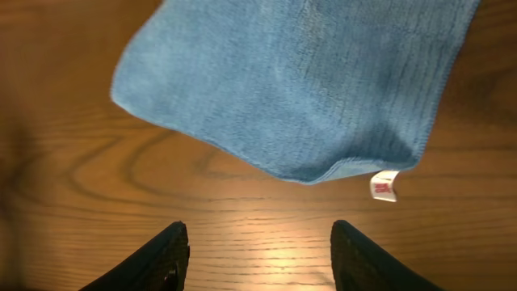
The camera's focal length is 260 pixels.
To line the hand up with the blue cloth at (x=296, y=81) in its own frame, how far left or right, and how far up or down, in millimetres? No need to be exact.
The gripper should go 35 millimetres to the right and 26 millimetres up.
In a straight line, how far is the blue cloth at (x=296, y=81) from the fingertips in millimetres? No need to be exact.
My estimate: 167 millimetres.
